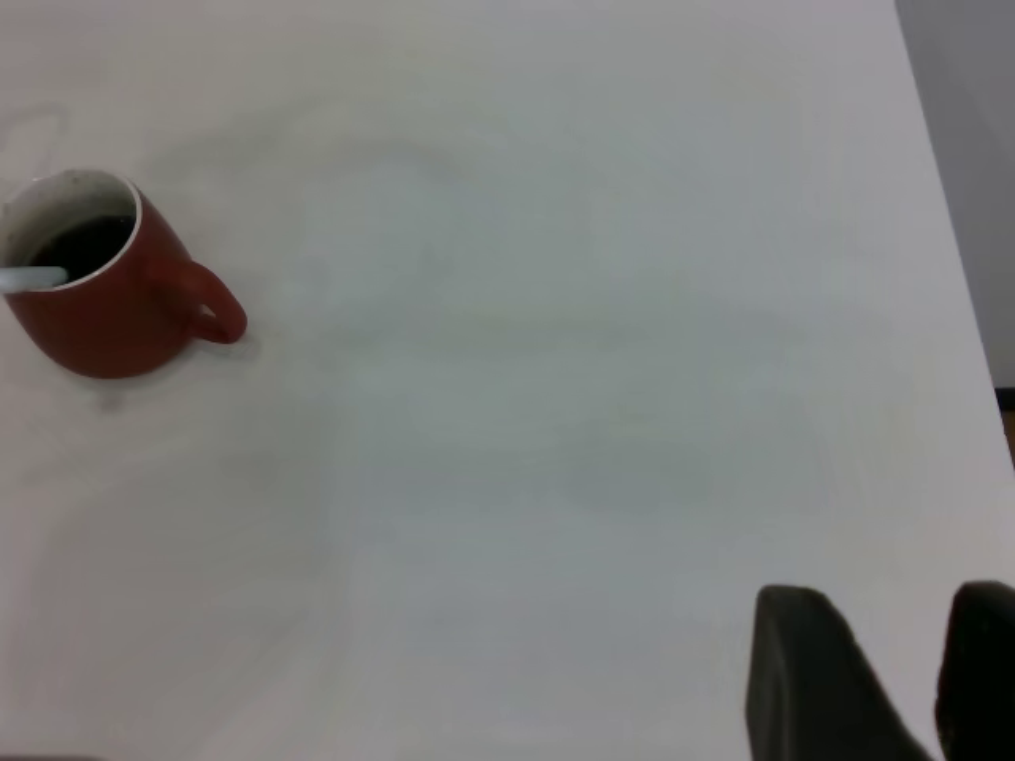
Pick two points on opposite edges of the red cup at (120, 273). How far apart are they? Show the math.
Real size ≈ 9.9 cm
Edge pixels: (39, 346), (170, 229)
Size in the image = √((170 − 39)² + (346 − 229)²) = 176 px
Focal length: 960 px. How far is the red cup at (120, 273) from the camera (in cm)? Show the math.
Distance from the camera = focal length × real size ÷ size in the image = 960 × 9.9 ÷ 176 = 54.0 cm
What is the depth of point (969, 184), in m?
0.937
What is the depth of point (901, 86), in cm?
65.3
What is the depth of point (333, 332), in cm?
56.6
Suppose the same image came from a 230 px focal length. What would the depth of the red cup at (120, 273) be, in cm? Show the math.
Distance from the camera = focal length × real size ÷ size in the image = 230 × 9.9 ÷ 176 = 12.9 cm
